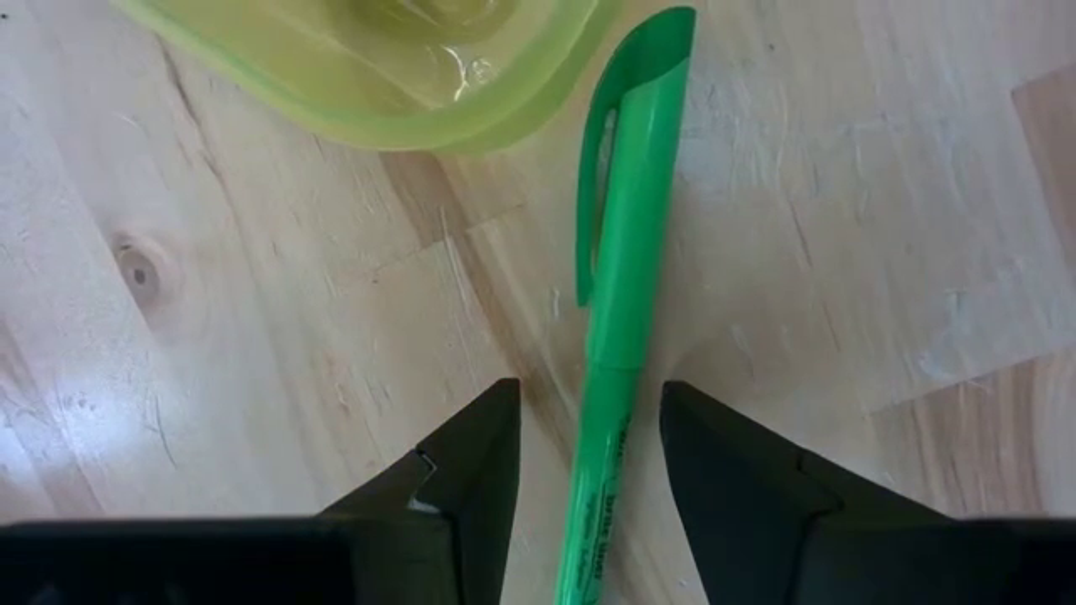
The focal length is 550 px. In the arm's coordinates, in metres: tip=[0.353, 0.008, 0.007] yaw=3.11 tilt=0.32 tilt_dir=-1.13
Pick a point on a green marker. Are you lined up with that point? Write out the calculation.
Green marker: pixel (644, 78)
Going straight down, the gripper lands at: (592, 403)
Gap right in the picture ≈ 0.009 m
Gap up in the picture ≈ 0.059 m
Picture right, in the arm's axes = (cos(yaw), sin(yaw)) = (cos(3.11), sin(3.11)) = (-1.000, 0.032)
Picture up, in the arm's axes = (-sin(yaw), cos(yaw)) = (-0.032, -1.000)
Move = gap right × picture right + gap up × picture up = 0.009 × (-1.000, 0.032) + 0.059 × (-0.032, -1.000) = (-0.011, -0.059) m
Goal = tip + move = (0.353, 0.008) + (-0.011, -0.059) = (0.342, -0.051) m
Distance to move = √((-0.011)² + (-0.059)²) = 0.060 m
Lined up (within 0.02 m)? 0.060 ≥ 0.02, so no
